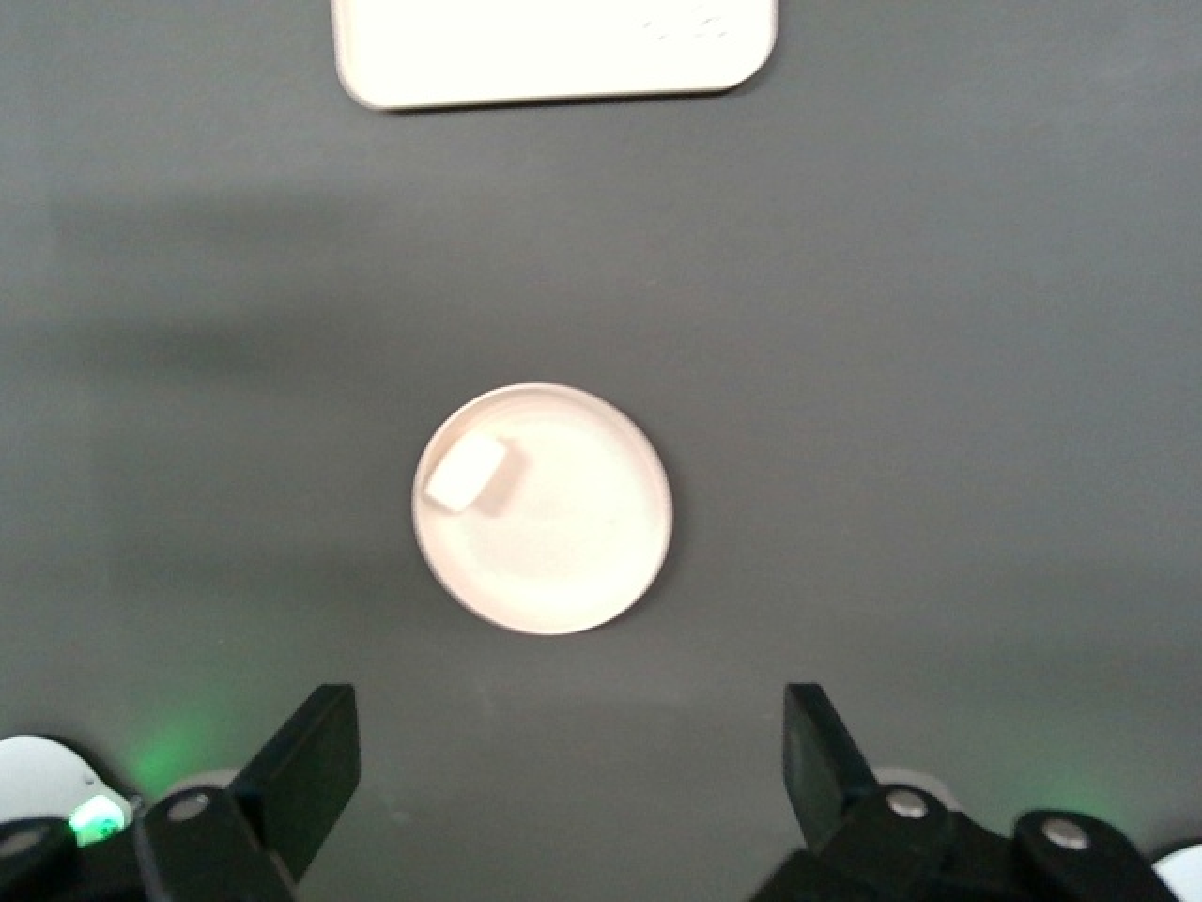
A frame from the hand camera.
From one end to the other, the bun located at [470, 470] is roughly 6.6 centimeters.
The span of the round cream plate located at [573, 547] from edge to edge is 20.1 centimeters.
The bun located at [470, 470] has a depth from the camera of 53.6 centimeters.
In this image, the depth of the rectangular tray located at [554, 47] is roughly 50.1 centimeters.
